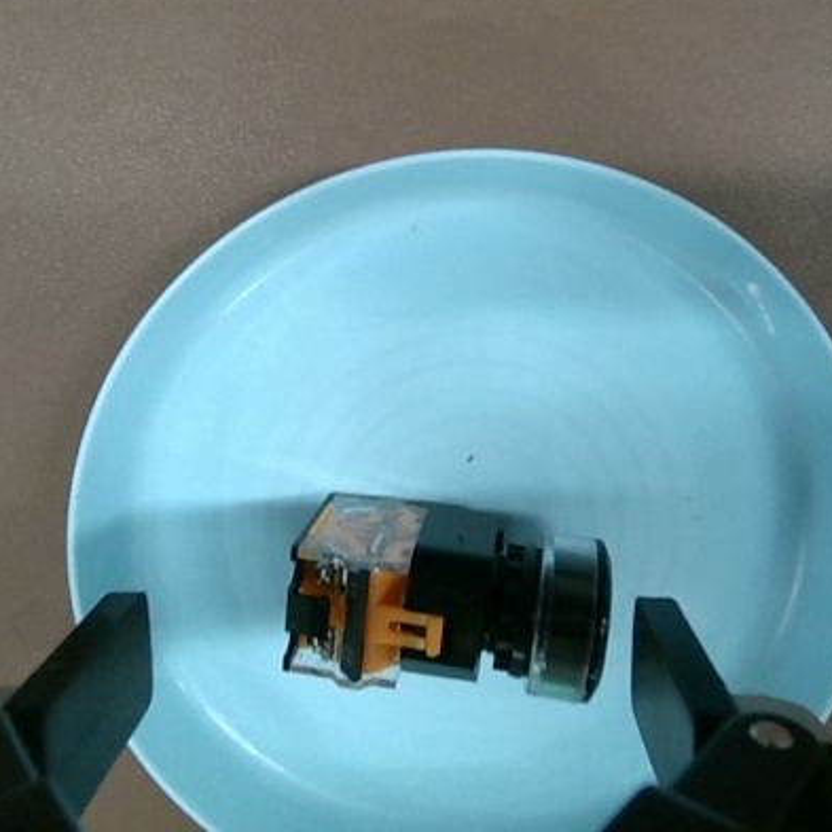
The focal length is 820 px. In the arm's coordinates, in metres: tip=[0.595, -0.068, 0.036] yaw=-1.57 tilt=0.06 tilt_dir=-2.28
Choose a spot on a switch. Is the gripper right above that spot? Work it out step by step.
Switch: at (437, 595)
Where the gripper would land: (391, 632)
Offset right in the picture ≈ 0.010 m
Offset up in the picture ≈ 0.008 m
Picture right, in the arm's axes = (cos(yaw), sin(yaw)) = (cos(-1.57), sin(-1.57)) = (0.001, -1.000)
Picture up, in the arm's axes = (-sin(yaw), cos(yaw)) = (1.000, 0.001)
Move = offset right × picture right + offset up × picture up = 0.010 × (0.001, -1.000) + 0.008 × (1.000, 0.001) = (0.008, -0.010) m
Goal = tip + move = (0.595, -0.068) + (0.008, -0.010) = (0.603, -0.078) m
Length of the move = √(0.008² + (-0.010)²) = 0.013 m
Lined up (within 0.02 m)? 0.013 < 0.02, so yes
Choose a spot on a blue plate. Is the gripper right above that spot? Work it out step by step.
Blue plate: at (479, 324)
Where the gripper would land: (391, 632)
Offset right in the picture ≈ 0.022 m
Offset up in the picture ≈ 0.060 m
Picture right, in the arm's axes = (cos(yaw), sin(yaw)) = (cos(-1.57), sin(-1.57)) = (0.001, -1.000)
Picture up, in the arm's axes = (-sin(yaw), cos(yaw)) = (1.000, 0.001)
Move = offset right × picture right + offset up × picture up = 0.022 × (0.001, -1.000) + 0.060 × (1.000, 0.001) = (0.060, -0.022) m
Goal = tip + move = (0.595, -0.068) + (0.060, -0.022) = (0.655, -0.090) m
Length of the move = √(0.060² + (-0.022)²) = 0.064 m
Lined up (within 0.02 m)? 0.064 ≥ 0.02, so no
